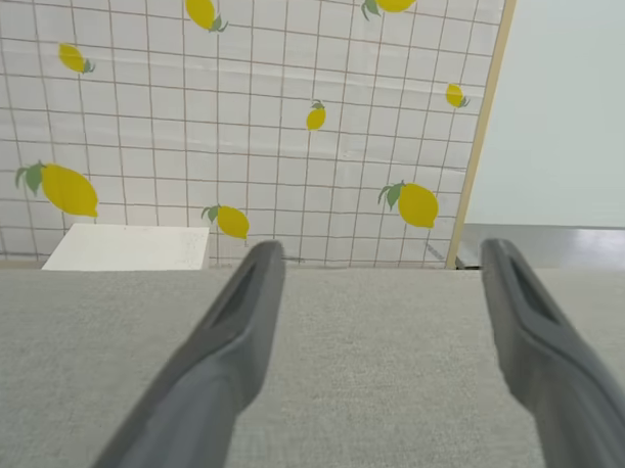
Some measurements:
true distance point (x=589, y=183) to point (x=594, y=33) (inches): 13.4
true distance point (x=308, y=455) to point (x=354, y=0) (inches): 26.3
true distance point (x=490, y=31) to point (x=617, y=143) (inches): 20.7
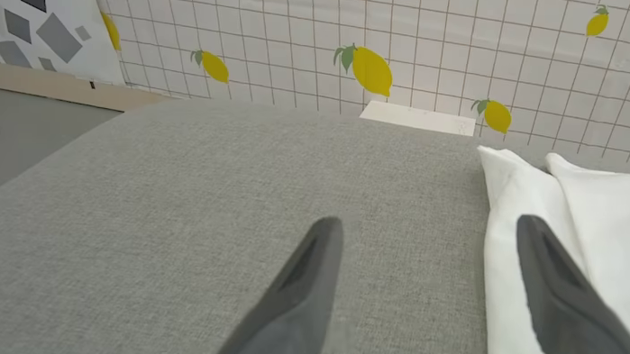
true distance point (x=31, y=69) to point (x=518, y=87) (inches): 42.8
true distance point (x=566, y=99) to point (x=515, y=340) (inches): 28.0
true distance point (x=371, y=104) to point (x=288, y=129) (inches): 21.1
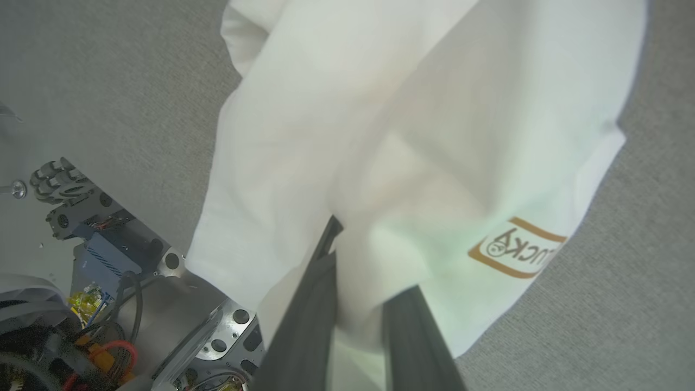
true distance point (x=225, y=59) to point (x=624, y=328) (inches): 11.1
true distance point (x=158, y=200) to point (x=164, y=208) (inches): 0.3
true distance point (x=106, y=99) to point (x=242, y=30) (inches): 4.7
